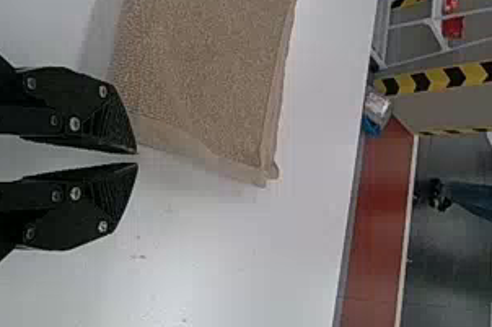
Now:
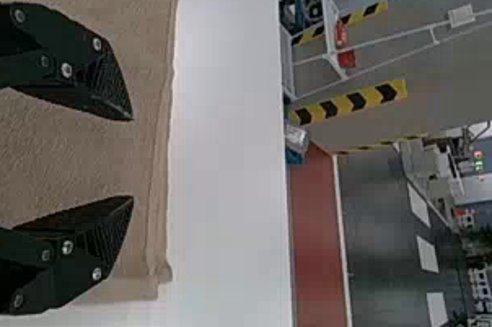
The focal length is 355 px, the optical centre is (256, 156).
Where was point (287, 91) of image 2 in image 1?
[376, 58]
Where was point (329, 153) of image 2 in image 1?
[411, 132]
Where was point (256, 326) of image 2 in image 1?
[302, 252]
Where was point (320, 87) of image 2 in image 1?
[415, 56]
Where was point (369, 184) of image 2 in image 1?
[449, 173]
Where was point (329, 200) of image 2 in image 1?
[402, 181]
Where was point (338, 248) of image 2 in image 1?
[401, 231]
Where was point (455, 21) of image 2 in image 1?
out of view
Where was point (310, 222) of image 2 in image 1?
[377, 198]
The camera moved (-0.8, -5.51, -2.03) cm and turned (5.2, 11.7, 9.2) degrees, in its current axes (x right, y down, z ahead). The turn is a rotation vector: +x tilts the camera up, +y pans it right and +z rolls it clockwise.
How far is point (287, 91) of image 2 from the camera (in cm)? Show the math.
Same point in image 1: (376, 58)
Lens distortion: small
Corrected for the turn = (376, 58) rotated by (-5.2, -11.7, -9.2) degrees = (285, 84)
Parallax in y = 84 - 91 = -7 px, too small to triangulate
Depth ≈ 243.6 cm
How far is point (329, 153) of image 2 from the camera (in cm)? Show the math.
Same point in image 1: (411, 132)
Lens distortion: small
Corrected for the turn = (411, 132) rotated by (-5.2, -11.7, -9.2) degrees = (328, 147)
Parallax in y = 147 - 153 = -6 px, too small to triangulate
Depth ≈ 306.0 cm
